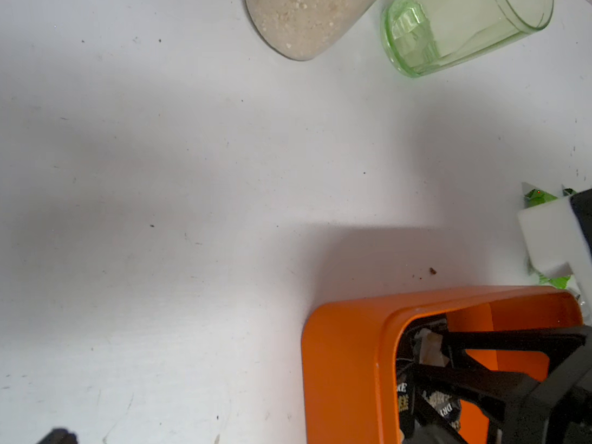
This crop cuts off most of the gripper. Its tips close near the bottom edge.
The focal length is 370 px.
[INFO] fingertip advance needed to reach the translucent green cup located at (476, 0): 17 centimetres
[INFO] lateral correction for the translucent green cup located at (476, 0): right
